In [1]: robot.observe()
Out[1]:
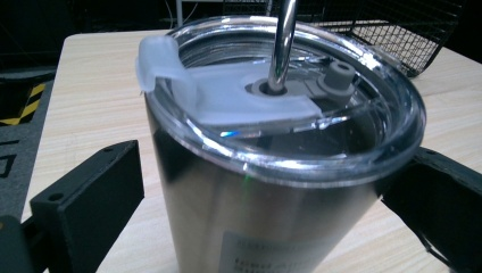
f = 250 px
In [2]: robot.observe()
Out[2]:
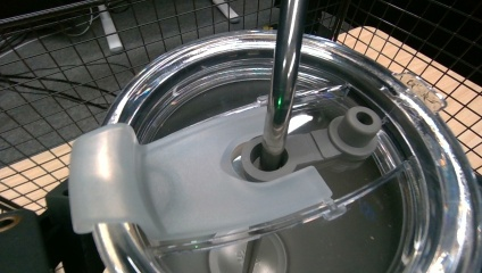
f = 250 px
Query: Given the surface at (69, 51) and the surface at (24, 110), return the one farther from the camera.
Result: The surface at (69, 51).
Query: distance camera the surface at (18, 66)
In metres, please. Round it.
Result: Somewhere near 1.32 meters.
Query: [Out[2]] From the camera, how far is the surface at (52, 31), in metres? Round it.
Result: Roughly 1.48 meters.
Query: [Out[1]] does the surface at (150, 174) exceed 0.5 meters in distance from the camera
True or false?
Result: false
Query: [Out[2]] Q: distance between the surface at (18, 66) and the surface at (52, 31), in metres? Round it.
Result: Straight line: 0.32 meters.
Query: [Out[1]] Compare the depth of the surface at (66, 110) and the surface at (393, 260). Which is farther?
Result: It's the surface at (66, 110).
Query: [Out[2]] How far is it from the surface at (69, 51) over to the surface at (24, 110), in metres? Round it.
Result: Around 0.45 meters, point to point.
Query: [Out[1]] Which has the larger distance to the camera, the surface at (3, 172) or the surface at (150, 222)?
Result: Probably the surface at (3, 172).
